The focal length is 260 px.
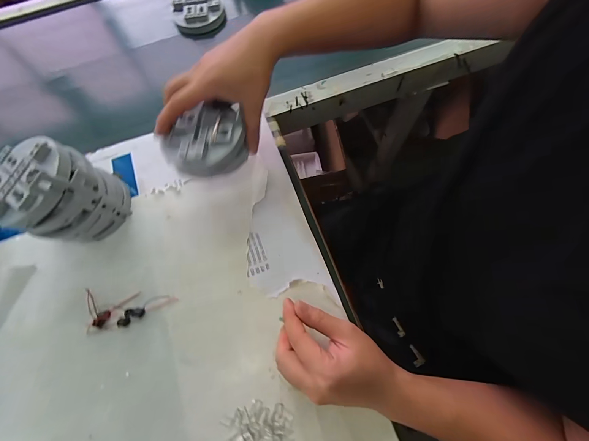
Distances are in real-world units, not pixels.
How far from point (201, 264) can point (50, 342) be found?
19.9 cm

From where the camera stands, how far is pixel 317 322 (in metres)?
0.27

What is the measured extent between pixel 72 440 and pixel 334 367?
0.31 metres

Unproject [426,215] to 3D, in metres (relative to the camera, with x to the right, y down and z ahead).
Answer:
(0.195, -0.008, 0.384)

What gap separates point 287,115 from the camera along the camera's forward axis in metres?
0.44

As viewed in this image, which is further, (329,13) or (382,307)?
(382,307)

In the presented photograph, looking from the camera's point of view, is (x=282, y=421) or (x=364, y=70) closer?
(x=282, y=421)

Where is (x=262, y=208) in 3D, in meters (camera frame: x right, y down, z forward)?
(-0.045, -0.017, 0.372)

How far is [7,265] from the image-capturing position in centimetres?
36.1

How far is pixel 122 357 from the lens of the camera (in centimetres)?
31.9

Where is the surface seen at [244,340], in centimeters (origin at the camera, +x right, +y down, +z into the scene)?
(-6.1, 14.8, 32.0)

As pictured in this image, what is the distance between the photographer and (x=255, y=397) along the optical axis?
11.78 inches

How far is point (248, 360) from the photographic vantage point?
313 millimetres

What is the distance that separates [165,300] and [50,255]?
18.1 centimetres

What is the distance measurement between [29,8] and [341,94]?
0.70 metres

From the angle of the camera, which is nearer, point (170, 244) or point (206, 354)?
point (206, 354)

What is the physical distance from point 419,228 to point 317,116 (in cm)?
25.7

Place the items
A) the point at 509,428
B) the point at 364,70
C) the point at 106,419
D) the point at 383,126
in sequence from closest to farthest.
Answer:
1. the point at 509,428
2. the point at 106,419
3. the point at 364,70
4. the point at 383,126

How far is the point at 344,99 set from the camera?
44.9 cm

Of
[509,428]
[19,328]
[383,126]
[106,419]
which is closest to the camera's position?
[509,428]

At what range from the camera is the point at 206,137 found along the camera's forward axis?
30.3cm

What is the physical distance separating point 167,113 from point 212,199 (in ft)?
0.43

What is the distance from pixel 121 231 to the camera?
1.225ft
